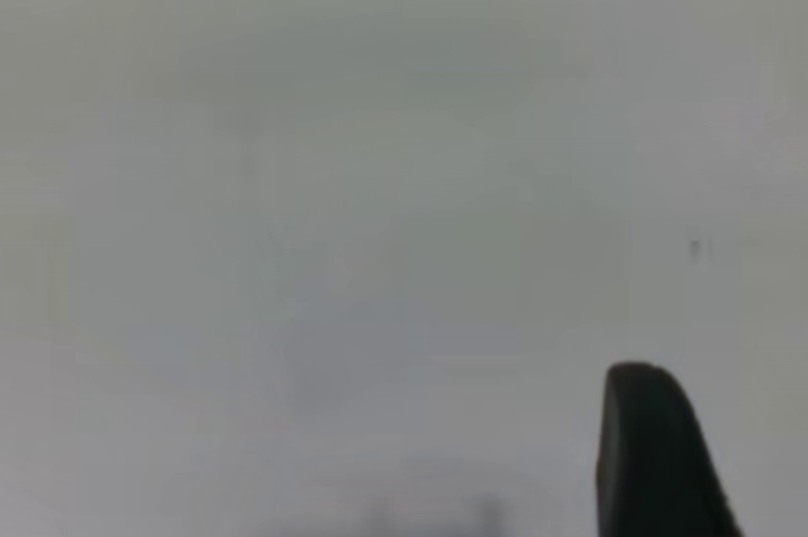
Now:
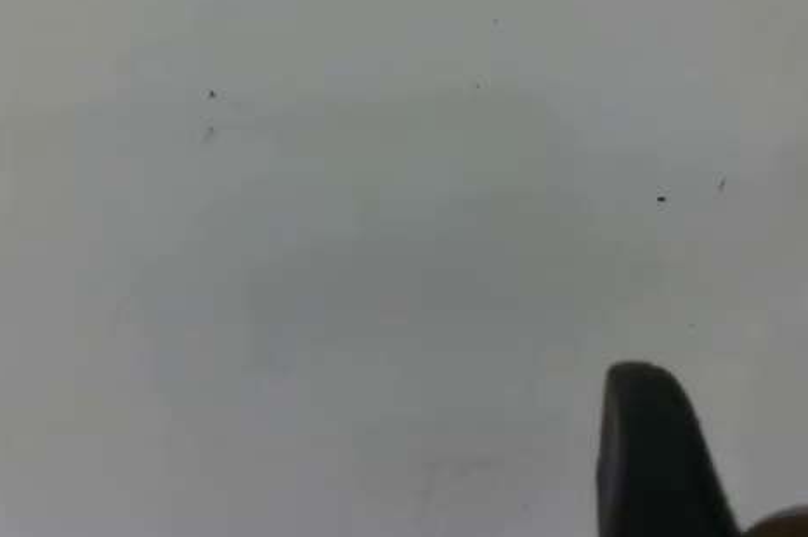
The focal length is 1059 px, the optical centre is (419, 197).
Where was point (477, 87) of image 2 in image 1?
[514, 129]
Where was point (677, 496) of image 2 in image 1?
on the gripper
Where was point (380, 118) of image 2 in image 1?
[417, 160]
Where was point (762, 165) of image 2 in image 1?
[795, 221]
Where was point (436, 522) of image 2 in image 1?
out of view
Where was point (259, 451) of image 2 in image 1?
[300, 499]
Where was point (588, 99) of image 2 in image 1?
[625, 145]
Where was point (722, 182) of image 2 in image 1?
[754, 239]
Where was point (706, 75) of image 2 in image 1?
[746, 121]
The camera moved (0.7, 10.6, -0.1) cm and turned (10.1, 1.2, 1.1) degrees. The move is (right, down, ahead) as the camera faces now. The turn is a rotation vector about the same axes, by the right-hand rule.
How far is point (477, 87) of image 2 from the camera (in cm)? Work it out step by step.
Same point in image 1: (514, 129)
Lens distortion: small
With the camera's turn undone = (514, 129) rotated by (-10.1, -1.2, -1.1) degrees = (492, 315)
Parallax in y = 315 - 87 = 228 px
Pixels from centre = 315 - 197 = 118 px
Depth = (focal length * move down - pixels from centre * move ahead) / parallax = (1059 * 10.6 - 118 * (-0.1)) / 228 = (11225.4 - (-11.8)) / 228 = 11237.2 / 228 = 49.3 cm
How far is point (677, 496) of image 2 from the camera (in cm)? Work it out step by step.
Same point in image 1: it moves with the camera, so can't triangulate
Estimated depth ~ 9.5 cm
